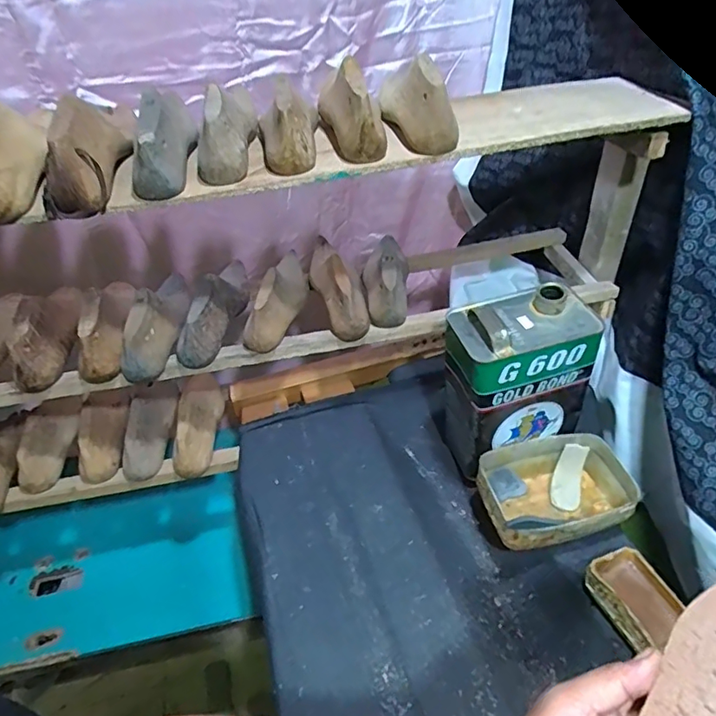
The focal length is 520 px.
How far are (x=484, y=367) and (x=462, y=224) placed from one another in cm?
75.3

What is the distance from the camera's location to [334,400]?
890 millimetres

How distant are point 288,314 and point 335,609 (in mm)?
389

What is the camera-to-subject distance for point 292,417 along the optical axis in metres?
0.854

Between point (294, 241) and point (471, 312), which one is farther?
point (294, 241)

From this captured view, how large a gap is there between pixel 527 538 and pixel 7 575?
95.8 centimetres

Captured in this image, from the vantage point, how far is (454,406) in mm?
722

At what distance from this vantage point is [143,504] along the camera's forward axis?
1.081m

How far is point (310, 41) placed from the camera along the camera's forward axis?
988 mm

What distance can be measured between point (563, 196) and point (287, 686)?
918mm

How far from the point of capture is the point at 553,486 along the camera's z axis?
28.01 inches

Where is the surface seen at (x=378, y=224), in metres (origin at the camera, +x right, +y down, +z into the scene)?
(0.048, -0.313, 1.217)

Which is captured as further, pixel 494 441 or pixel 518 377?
pixel 494 441

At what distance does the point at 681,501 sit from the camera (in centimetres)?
76.5

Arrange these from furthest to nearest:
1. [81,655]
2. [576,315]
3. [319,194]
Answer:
[319,194] > [81,655] > [576,315]

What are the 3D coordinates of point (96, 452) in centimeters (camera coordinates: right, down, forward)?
(-40.0, 14.5, 79.3)

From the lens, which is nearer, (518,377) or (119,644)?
(518,377)

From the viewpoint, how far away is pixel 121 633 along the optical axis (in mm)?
881

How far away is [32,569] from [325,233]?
888 millimetres

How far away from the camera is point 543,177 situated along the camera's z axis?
0.959 m

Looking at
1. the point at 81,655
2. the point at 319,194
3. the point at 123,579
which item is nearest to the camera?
the point at 81,655

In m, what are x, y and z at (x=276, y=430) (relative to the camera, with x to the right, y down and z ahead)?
(-0.132, 0.118, 0.841)

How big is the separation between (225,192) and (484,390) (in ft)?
1.212
